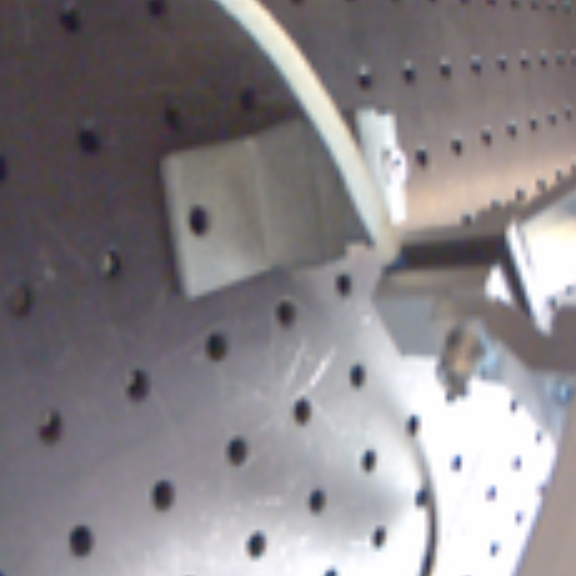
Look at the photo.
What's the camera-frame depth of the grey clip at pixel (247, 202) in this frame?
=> 14.6 cm.
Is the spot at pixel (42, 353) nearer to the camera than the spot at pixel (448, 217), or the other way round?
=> The spot at pixel (42, 353).
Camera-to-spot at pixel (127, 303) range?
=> 13.0 cm.
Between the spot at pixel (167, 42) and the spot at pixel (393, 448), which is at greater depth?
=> The spot at pixel (393, 448).
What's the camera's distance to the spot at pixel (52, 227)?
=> 11.8 cm.
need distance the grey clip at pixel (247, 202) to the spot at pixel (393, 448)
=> 9.0 cm.
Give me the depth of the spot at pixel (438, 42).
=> 19.9 cm.
